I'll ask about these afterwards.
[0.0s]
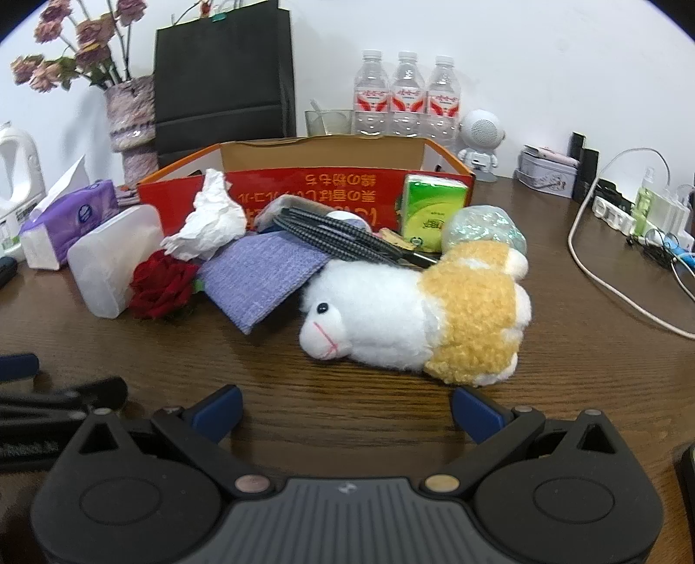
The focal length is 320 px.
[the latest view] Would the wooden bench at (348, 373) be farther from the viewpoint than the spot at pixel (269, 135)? No
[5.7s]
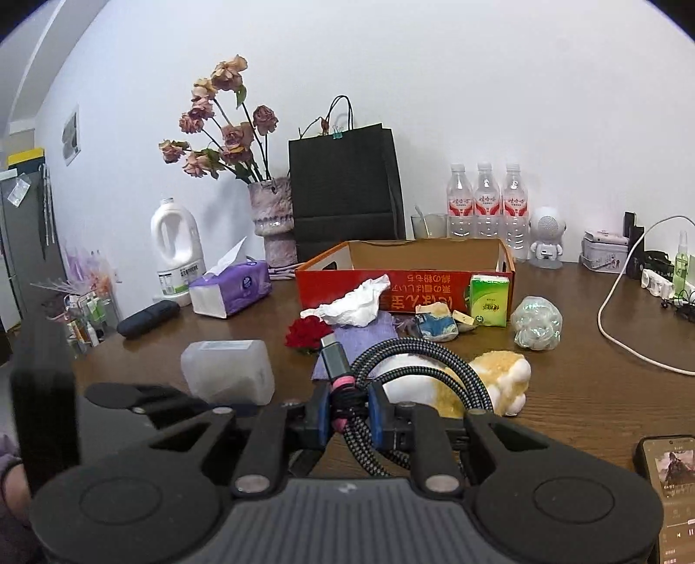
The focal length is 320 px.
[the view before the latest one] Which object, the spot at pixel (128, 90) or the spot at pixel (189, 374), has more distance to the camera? Comparing how far the spot at pixel (128, 90) and the spot at pixel (189, 374) are from the camera, the farther is the spot at pixel (128, 90).
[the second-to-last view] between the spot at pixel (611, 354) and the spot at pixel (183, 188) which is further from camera When the spot at pixel (611, 354) and the spot at pixel (183, 188) are compared by camera distance, the farther is the spot at pixel (183, 188).
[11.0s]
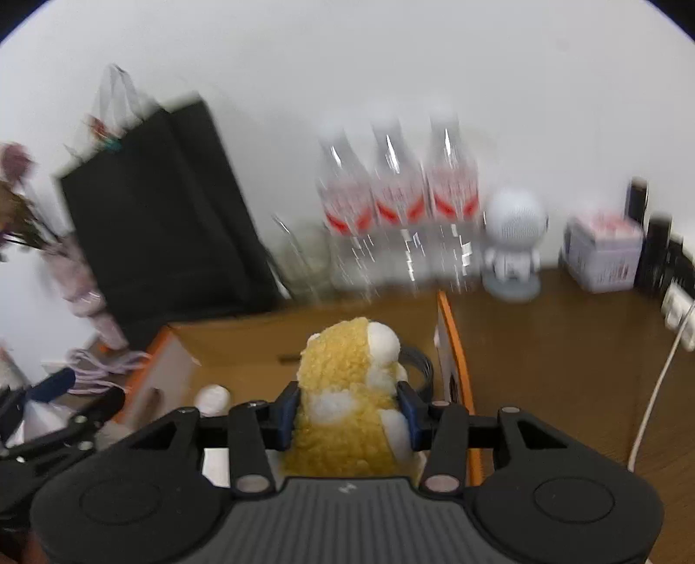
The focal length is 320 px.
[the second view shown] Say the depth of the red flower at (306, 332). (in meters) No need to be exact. The red flower at (306, 332) is at a depth of 0.39 m.
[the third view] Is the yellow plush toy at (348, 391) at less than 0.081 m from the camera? No
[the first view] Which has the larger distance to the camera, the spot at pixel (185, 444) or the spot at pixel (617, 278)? From the camera's viewpoint, the farther of the spot at pixel (185, 444) and the spot at pixel (617, 278) is the spot at pixel (617, 278).
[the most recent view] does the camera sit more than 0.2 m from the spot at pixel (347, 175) Yes
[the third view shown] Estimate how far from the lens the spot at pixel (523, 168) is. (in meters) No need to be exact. The spot at pixel (523, 168) has a depth from the camera of 0.33 m.
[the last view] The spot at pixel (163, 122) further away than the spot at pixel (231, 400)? No
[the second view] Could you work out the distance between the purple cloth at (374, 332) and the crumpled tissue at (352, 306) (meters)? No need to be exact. The crumpled tissue at (352, 306) lies at a distance from the purple cloth at (374, 332) of about 0.04 m.
